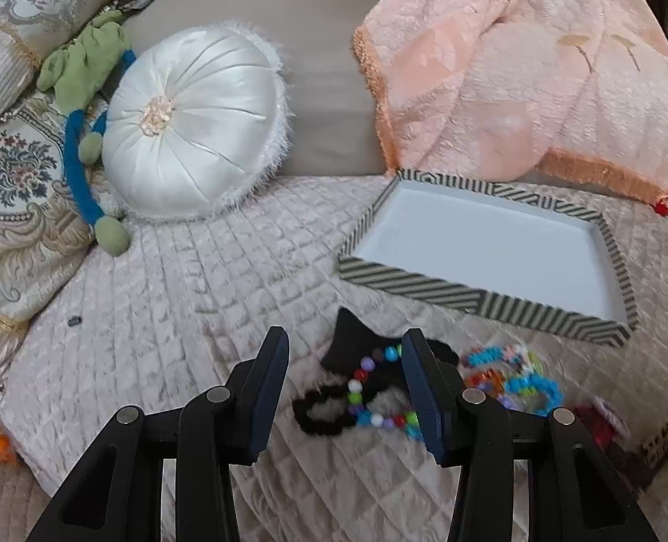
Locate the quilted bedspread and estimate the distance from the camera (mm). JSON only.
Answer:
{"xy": [184, 296], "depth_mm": 347}

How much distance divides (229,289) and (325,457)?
0.225 m

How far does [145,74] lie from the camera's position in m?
0.410

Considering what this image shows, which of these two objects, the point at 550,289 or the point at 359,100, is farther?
the point at 359,100

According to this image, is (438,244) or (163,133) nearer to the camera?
(438,244)

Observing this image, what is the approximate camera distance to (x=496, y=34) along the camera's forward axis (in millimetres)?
393

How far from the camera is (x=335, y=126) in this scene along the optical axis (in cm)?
54.7

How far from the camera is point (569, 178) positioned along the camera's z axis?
446mm

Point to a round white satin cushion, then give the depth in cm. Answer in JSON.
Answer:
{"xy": [195, 118], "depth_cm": 42.1}

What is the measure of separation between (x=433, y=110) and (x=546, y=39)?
0.304 m

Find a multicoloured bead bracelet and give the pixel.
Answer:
(373, 401)

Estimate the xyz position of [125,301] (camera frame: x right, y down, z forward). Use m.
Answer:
(-0.283, 0.042, 0.358)

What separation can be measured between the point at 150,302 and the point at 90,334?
0.103 m

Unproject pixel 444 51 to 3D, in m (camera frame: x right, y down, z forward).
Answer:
(0.177, -0.355, 0.395)

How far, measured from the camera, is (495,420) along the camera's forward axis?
0.064 m

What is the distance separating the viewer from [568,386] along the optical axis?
0.209m

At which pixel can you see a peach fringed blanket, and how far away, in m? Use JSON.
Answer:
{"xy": [526, 72], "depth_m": 0.381}

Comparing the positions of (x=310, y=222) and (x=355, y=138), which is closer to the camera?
(x=310, y=222)

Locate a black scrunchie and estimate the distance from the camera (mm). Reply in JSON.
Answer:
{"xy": [320, 408], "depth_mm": 226}

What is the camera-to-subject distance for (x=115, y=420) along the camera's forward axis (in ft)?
0.200

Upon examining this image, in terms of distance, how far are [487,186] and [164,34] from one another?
0.744m

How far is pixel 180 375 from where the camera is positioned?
0.875ft
